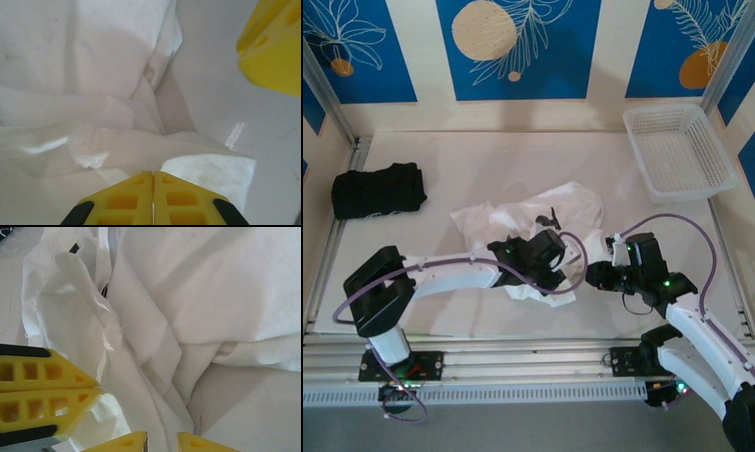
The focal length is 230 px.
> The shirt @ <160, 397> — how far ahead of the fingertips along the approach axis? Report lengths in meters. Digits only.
0.061
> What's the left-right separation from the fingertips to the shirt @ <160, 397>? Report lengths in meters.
left: 0.001
